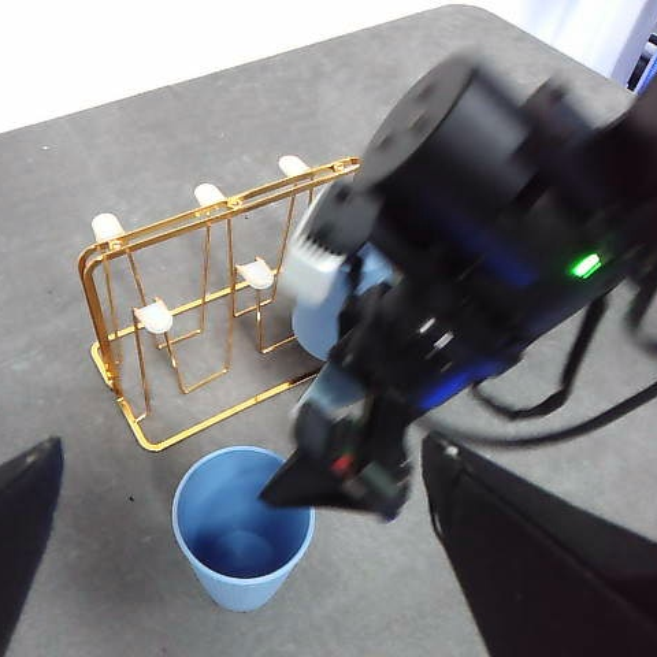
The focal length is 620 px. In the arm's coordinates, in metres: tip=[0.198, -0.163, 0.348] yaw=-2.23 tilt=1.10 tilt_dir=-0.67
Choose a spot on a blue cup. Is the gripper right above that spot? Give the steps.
Blue cup: at (242, 544)
Spot straight below the gripper: below the image
Offset right in the image ≈ 0.008 m
Offset up in the image ≈ 0.120 m
Image right, in the arm's axes = (cos(yaw), sin(yaw)) = (cos(-2.23), sin(-2.23)) = (-0.612, -0.790)
Image up, in the arm's axes = (-sin(yaw), cos(yaw)) = (0.790, -0.612)
Move = offset right × image right + offset up × image up = 0.008 × (-0.612, -0.790) + 0.120 × (0.790, -0.612) = (0.090, -0.080) m
Goal = tip + move = (0.198, -0.163) + (0.090, -0.080) = (0.288, -0.243) m
Distance to move = √(0.090² + (-0.080)²) = 0.120 m
Lined up (within 0.02 m)? 0.120 ≥ 0.02, so no
